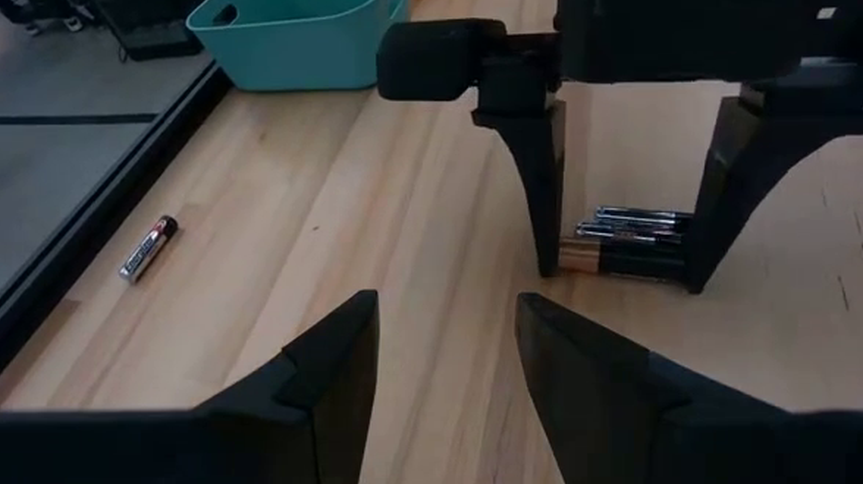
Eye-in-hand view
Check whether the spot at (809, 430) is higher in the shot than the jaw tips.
No.
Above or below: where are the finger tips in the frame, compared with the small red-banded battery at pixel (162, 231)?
Below.
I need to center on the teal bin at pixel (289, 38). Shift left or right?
Left.
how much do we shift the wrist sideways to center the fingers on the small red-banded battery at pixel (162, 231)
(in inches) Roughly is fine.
Left: 6 in.
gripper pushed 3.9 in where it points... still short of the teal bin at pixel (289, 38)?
Yes.
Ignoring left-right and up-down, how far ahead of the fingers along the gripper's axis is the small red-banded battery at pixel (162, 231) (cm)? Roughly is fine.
16 cm.
